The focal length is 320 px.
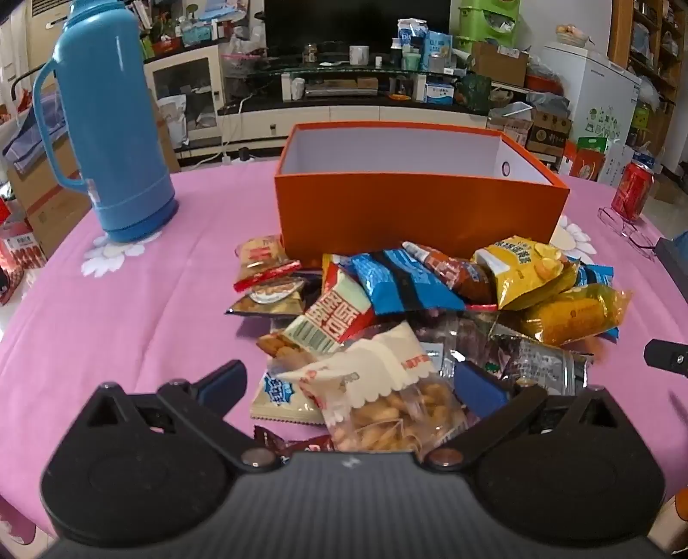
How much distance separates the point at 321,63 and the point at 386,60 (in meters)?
0.34

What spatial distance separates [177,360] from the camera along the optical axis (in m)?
0.24

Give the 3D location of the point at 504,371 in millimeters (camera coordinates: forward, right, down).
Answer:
(197, 103, 59)

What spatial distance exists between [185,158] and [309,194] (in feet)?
5.37

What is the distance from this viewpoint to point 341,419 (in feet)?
0.53

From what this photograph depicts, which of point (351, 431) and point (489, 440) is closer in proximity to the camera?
point (489, 440)

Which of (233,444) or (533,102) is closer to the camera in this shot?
(233,444)

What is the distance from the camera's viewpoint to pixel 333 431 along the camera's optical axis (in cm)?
17.0

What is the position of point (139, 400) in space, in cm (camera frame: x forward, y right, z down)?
(7.9, -6.7, 3.6)

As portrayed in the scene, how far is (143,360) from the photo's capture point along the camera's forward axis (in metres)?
0.23

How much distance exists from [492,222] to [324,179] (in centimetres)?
16.3

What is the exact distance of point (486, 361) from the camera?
202 mm

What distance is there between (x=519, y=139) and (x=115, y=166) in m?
1.77

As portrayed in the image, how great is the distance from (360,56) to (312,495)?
167.4 centimetres

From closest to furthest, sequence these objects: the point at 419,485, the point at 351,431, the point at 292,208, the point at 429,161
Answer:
the point at 419,485 < the point at 351,431 < the point at 292,208 < the point at 429,161

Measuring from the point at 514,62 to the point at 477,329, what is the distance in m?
1.79

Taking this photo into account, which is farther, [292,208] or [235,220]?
[235,220]

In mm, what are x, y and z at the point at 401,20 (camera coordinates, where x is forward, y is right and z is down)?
(1242, 253, -1394)

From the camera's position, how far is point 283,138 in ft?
4.78

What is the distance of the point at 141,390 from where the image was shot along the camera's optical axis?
21.1cm

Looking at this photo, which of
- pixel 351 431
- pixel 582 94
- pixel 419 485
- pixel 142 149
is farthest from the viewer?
pixel 582 94

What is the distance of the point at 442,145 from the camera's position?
0.39 meters

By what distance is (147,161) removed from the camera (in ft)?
1.07
